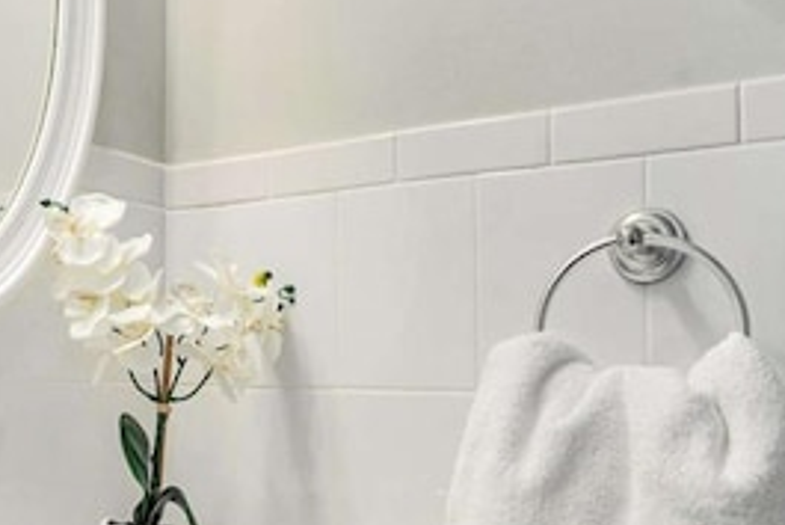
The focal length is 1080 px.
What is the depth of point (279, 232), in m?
1.044
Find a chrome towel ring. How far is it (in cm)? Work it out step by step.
Pixel: (647, 256)
Opposite edges: (567, 262), (721, 262)
Size in pixels = 721 - 567 = 154 px
Real size ≈ 11.8 cm
Depth = focal length × real size / size in pixels = 1080 × 11.8 / 154 = 82.8 cm
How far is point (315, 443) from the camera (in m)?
1.013
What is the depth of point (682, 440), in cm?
72.6
